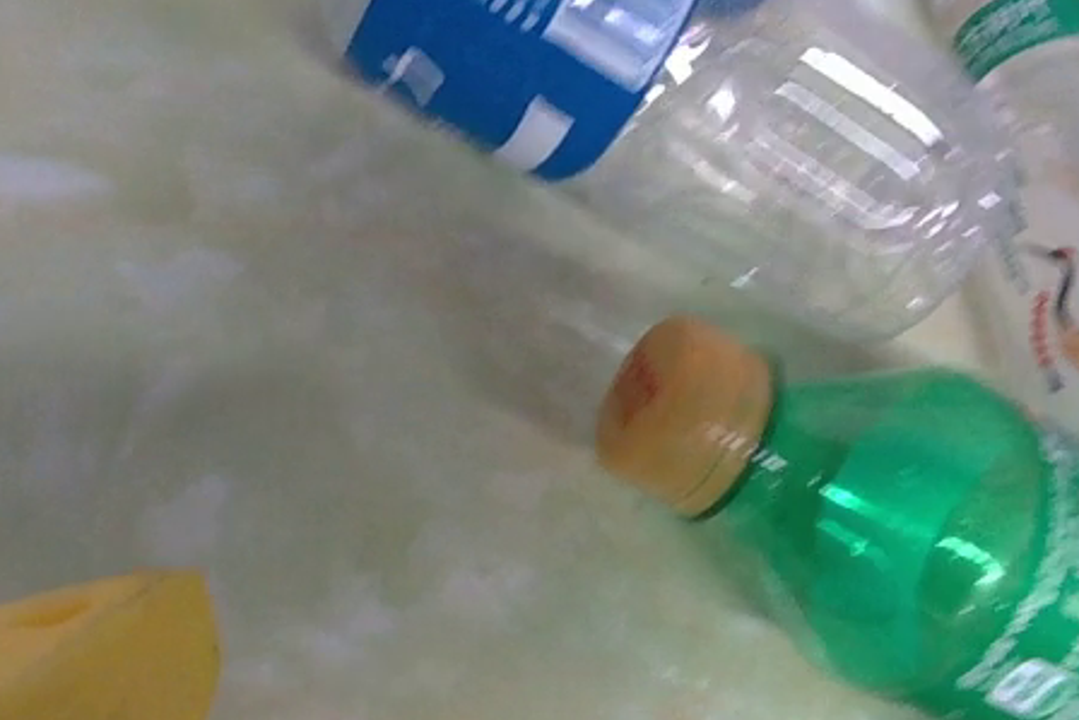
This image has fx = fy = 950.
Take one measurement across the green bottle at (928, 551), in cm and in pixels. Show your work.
Real size ~ 5.6 cm
Endpoints: (865, 689), (999, 396)
Size in the image = sqrt((999 - 865)**2 + (689 - 396)**2) = 322 px
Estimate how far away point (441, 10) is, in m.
0.15
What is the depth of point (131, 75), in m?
0.16
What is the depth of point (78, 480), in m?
0.14
